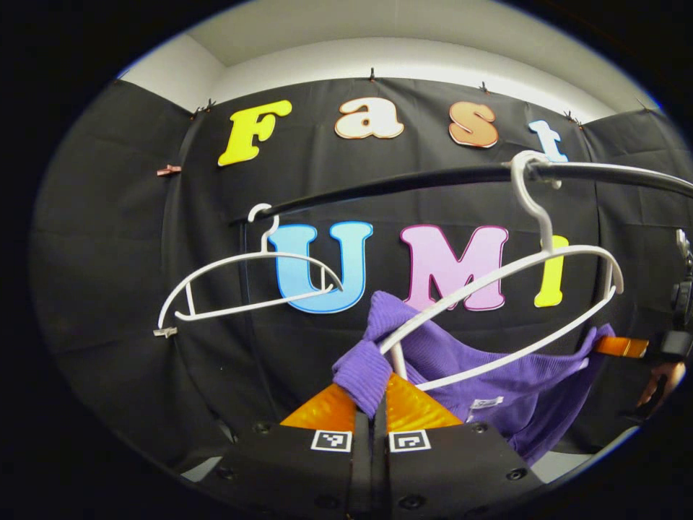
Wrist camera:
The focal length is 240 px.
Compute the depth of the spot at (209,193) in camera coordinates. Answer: Approx. 73.5 centimeters
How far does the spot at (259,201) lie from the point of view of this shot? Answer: Approx. 72.5 centimeters
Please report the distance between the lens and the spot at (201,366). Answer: Approx. 75.2 centimeters
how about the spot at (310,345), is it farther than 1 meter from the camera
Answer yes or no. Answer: No
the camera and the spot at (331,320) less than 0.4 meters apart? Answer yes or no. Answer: No
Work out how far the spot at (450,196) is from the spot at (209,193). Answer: Approx. 85.7 centimeters
